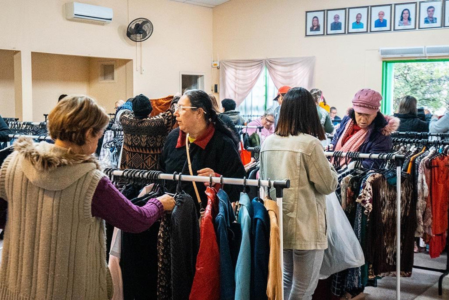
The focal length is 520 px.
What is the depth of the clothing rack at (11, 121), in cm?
626.2
